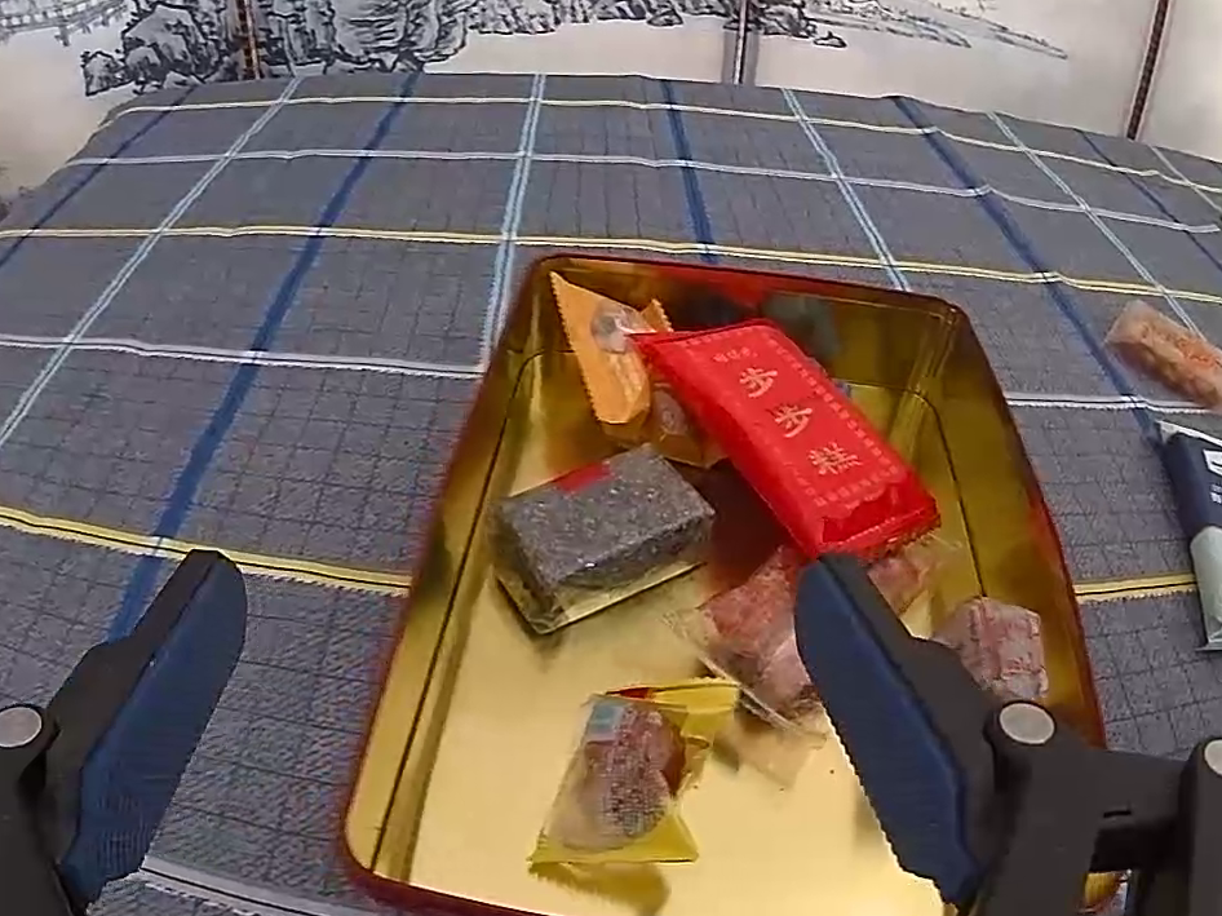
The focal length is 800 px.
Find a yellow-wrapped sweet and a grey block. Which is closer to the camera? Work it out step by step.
Yellow-wrapped sweet: pixel (618, 774), depth ~ 17.1 cm
Grey block: pixel (606, 534), depth ~ 22.6 cm
Compare the depths: 17.1 < 22.6
Closer to the camera: yellow-wrapped sweet
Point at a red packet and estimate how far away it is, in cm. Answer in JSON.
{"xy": [786, 437], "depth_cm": 24.2}
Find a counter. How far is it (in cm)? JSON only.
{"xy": [269, 424], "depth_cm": 30.4}
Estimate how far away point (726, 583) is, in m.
0.24
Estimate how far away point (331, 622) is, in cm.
23.3
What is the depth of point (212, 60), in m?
0.74
